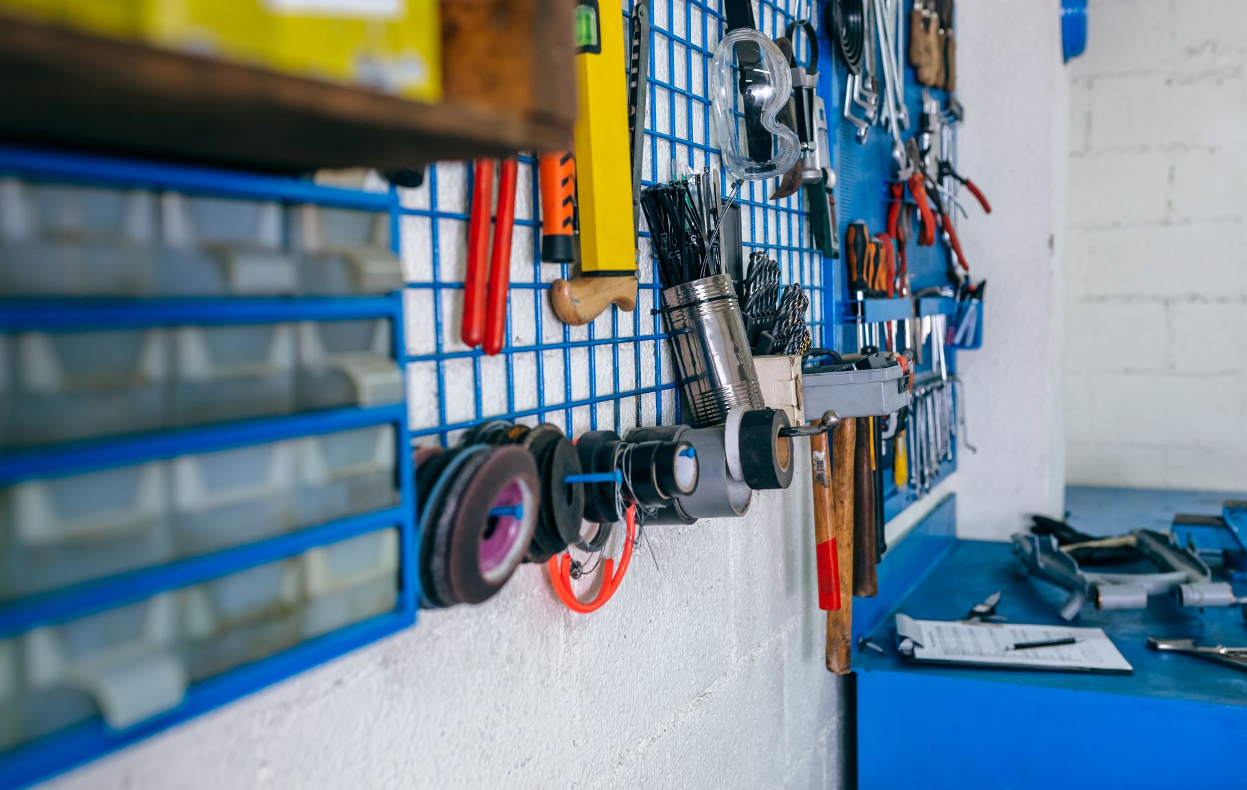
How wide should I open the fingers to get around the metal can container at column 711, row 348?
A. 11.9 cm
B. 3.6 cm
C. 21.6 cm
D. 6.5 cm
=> D. 6.5 cm
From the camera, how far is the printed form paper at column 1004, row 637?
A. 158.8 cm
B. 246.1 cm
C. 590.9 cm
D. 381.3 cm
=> A. 158.8 cm
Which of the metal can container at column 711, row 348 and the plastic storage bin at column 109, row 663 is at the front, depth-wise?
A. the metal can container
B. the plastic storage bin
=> B. the plastic storage bin
